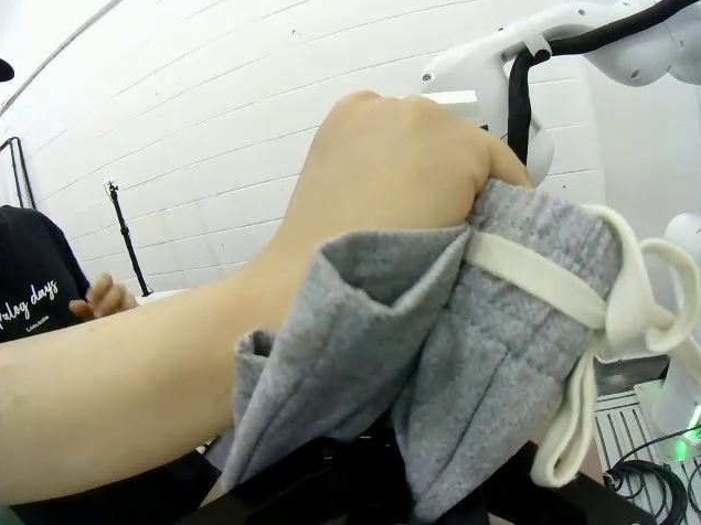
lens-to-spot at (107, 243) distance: 2.17 metres
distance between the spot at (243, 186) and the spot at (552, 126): 1.40 metres
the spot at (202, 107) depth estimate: 1.75 metres
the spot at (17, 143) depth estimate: 2.11 metres
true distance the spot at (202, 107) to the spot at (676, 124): 2.14 metres
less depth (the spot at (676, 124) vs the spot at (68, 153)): the spot at (676, 124)
